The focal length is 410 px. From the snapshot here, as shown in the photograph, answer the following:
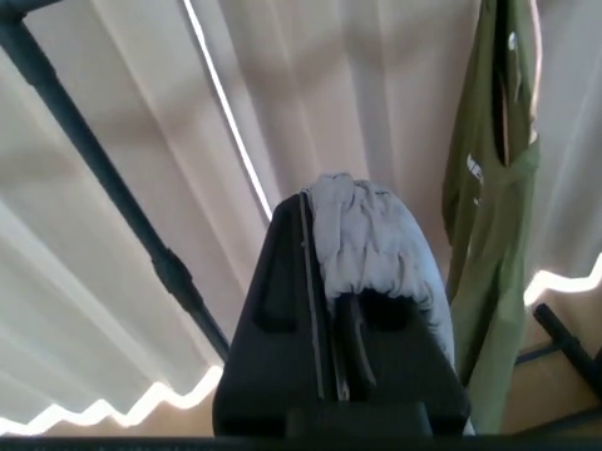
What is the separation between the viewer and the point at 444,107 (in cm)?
64.1

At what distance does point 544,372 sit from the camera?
1064 millimetres

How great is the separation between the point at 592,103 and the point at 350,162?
39.9 cm

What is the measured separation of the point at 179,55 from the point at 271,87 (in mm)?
123

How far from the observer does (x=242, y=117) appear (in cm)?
54.8

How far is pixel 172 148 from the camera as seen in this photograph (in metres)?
0.58

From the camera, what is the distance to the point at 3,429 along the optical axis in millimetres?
1151

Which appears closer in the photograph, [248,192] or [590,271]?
[248,192]

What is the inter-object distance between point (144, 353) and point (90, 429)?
0.45m

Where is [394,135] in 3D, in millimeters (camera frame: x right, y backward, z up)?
(148, -661, 144)

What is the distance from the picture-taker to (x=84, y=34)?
1.519ft

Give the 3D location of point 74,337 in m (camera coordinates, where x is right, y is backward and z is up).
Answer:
(-0.507, -0.891, -0.251)

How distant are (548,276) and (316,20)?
88.9 cm

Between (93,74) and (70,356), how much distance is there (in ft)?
2.38

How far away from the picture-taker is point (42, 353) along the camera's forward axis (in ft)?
2.98

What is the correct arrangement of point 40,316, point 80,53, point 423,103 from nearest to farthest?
point 80,53 → point 423,103 → point 40,316

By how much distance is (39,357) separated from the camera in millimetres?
919

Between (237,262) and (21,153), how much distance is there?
0.39 meters

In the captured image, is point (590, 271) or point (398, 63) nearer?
point (398, 63)

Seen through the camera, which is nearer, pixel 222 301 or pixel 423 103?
pixel 423 103

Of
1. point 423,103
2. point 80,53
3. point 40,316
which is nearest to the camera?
point 80,53

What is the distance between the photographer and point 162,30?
457mm

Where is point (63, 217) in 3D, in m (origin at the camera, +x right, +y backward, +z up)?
(-0.385, -0.644, 0.013)
